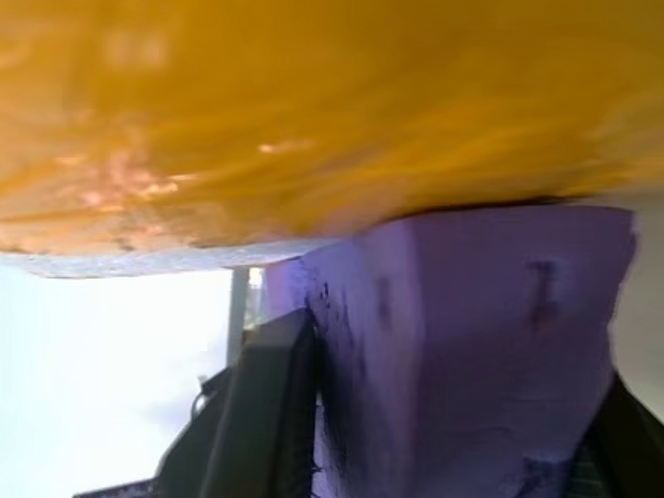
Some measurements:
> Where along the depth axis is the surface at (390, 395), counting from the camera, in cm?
6.4 centimeters
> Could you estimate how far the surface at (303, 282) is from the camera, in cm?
9.5 centimeters
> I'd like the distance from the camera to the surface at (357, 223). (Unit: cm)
6.5 centimeters
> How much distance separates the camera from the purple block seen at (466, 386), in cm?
6.1 centimeters
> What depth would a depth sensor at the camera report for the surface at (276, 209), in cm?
6.1 centimeters
